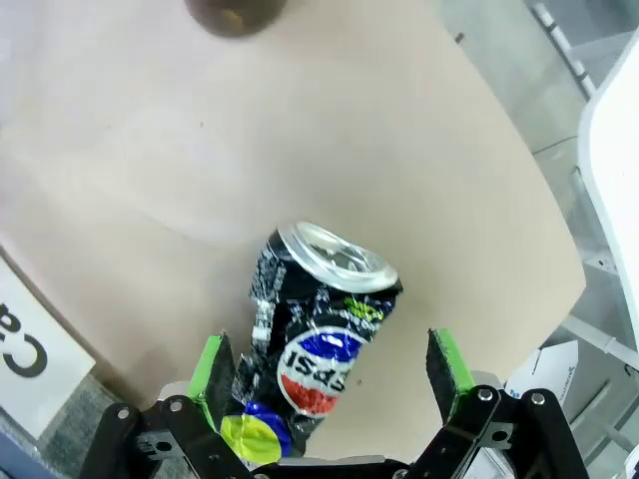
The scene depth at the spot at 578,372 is 138.4 cm.
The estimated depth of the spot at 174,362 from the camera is 19.5 cm.
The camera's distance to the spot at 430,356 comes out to 13.6 cm.
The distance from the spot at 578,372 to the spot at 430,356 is 184.5 cm.
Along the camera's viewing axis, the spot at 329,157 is 18.6 cm out.
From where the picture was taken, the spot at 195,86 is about 16.7 cm away.
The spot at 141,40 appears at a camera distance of 15.6 cm.
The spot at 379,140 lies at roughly 18.8 cm from the camera.
